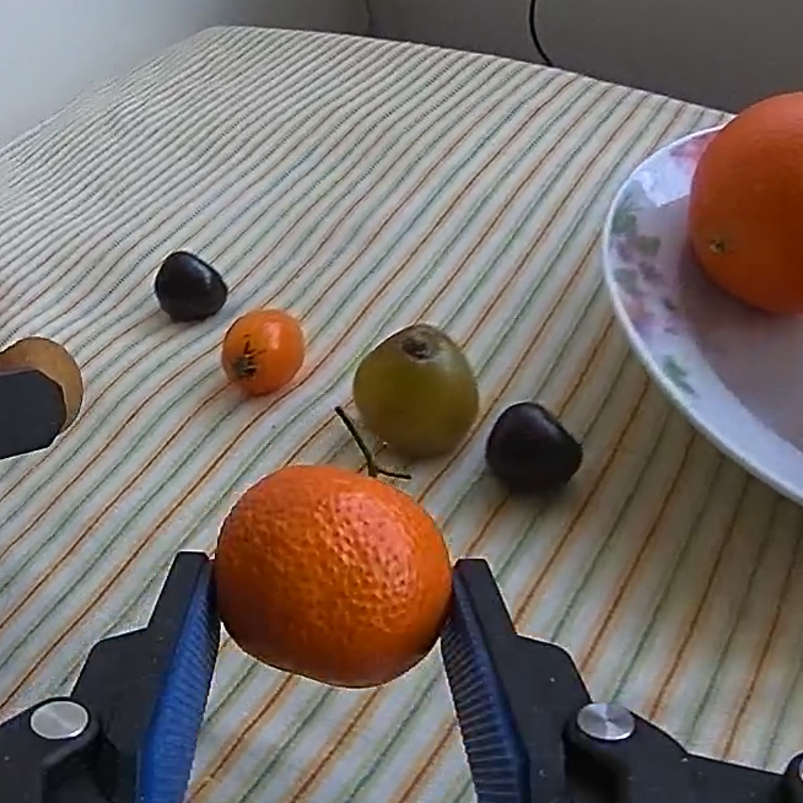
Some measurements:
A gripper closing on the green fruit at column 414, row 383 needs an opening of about 0.032 m.
